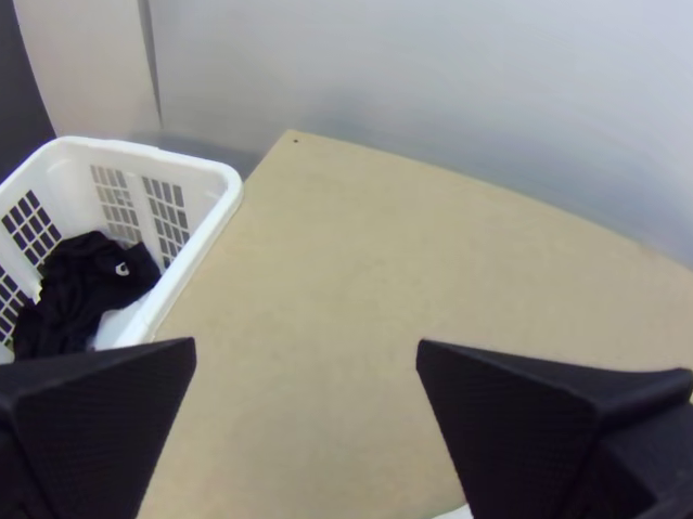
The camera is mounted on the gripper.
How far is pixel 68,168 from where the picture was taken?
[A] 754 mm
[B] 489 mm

B

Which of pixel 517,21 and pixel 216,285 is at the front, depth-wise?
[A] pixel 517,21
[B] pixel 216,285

B

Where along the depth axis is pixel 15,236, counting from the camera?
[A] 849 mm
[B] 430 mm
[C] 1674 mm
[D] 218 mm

B

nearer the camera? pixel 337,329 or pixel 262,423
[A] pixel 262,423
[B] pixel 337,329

A

